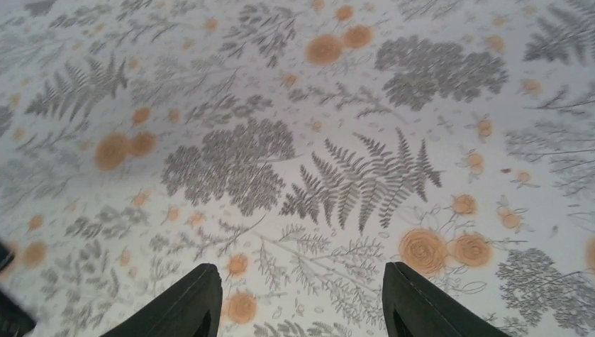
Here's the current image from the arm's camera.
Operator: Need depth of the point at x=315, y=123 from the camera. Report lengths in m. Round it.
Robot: approximately 0.32 meters
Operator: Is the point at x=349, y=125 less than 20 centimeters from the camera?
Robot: no
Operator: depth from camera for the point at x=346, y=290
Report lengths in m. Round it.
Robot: approximately 0.27 meters
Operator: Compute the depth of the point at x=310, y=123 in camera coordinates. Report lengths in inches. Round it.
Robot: approximately 13 inches
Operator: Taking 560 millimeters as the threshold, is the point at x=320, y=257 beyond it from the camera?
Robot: no
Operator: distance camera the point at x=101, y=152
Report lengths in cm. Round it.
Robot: approximately 37 centimeters
